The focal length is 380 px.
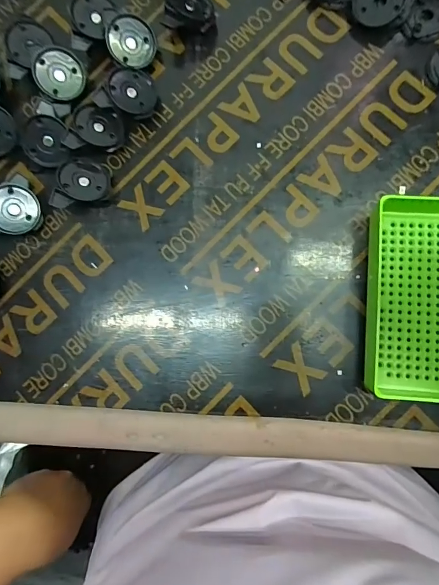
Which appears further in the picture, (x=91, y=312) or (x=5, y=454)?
(x=5, y=454)

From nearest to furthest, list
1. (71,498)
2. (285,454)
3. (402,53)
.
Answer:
(285,454) → (402,53) → (71,498)

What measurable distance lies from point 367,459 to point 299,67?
33.5 centimetres

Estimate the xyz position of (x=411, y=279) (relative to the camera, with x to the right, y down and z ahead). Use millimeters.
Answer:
(152, -10, 297)

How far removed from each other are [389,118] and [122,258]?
262 mm

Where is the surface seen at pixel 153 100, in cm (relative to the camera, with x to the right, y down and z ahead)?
(-5.9, -17.2, 33.7)

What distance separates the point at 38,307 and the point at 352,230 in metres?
0.281

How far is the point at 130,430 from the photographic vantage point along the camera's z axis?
308mm

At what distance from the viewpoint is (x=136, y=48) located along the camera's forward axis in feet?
1.105

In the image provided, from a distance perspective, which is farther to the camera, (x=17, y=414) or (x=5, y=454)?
(x=5, y=454)

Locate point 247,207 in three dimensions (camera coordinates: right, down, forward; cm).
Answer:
(2.4, -7.4, 32.8)

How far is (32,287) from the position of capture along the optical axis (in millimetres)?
340

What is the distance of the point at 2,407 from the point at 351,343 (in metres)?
0.292

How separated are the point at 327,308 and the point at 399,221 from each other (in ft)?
0.296

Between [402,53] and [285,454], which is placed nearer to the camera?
[285,454]

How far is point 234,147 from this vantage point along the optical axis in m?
0.335

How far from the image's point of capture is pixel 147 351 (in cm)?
32.3

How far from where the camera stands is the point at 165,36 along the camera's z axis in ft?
1.139

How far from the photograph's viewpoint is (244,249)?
0.324 meters

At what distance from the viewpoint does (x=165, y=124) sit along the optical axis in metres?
0.344

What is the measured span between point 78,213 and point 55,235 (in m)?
0.030

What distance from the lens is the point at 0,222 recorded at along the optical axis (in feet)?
1.068

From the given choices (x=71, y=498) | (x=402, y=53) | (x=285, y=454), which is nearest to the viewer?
(x=285, y=454)
